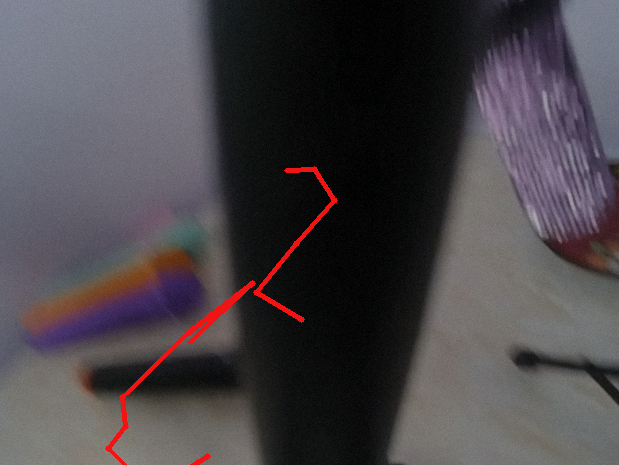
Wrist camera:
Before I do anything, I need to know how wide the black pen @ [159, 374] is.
1.2 in.
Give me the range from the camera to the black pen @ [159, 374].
16.2 in.
